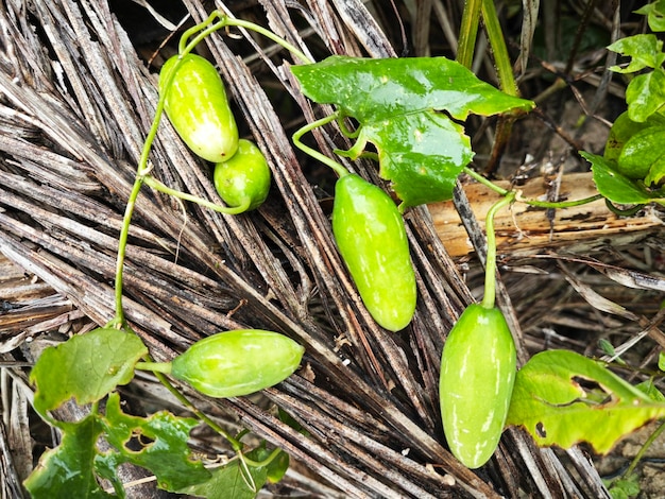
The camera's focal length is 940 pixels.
Q1. Hey, which is nearer the camera, the green leaf at 408,115 or the wood strip at 536,223?
A1. the green leaf

Q2. Quick check: width of the green oval fruit at 477,384? Report lengths in millimetres.
A2. 24 millimeters

Q3. How long is the green oval fruit at 477,384, as best you can tell? Report lengths in millimetres.
A3. 53 millimeters

Q4. How wide does the hand have to open to take the wood strip at 536,223? Report lengths in millimetres.
A4. 26 millimeters

